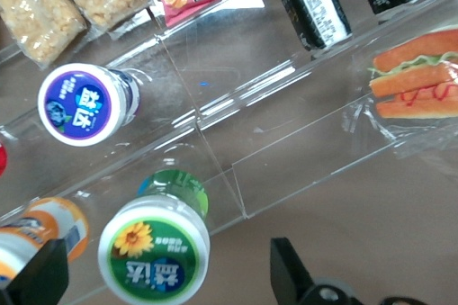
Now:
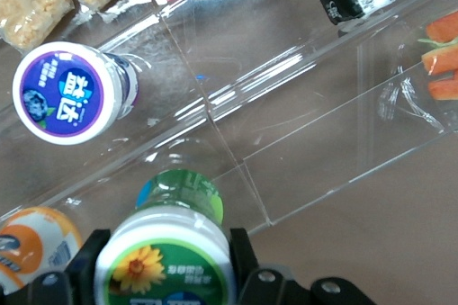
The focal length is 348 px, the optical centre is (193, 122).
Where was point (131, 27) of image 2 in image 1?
[135, 48]
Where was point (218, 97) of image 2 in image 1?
[208, 109]
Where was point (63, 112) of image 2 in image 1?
[78, 120]
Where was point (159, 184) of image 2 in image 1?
[154, 181]
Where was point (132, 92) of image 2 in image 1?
[135, 103]
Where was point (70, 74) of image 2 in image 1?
[85, 89]
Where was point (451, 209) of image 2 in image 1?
[417, 214]
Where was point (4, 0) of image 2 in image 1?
[26, 19]
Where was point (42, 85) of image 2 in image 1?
[62, 97]
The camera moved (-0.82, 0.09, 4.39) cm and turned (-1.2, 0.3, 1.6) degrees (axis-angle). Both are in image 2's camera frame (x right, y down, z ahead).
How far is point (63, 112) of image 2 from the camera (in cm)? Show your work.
Same point in image 1: (78, 120)
Lens distortion: small
Corrected for the turn = (78, 120) rotated by (1.2, -0.3, -1.6) degrees = (76, 116)
Parallax in x = 76 - 63 = 13 px
Pixels from centre = 76 - 193 = -117 px
Depth = (focal length · move right - pixels from centre · move ahead) / parallax = (348 · (-0.82) - (-117) · 4.39) / 13 = (-285.36 - (-513.63)) / 13 = 228.27 / 13 = 17.6 cm
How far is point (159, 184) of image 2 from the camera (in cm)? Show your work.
Same point in image 1: (154, 181)
Lens distortion: small
Corrected for the turn = (154, 181) rotated by (1.2, -0.3, -1.6) degrees = (154, 175)
Parallax in y = 175 - 184 = -9 px, too small to triangulate
Depth by eye ≈ 18.5 cm
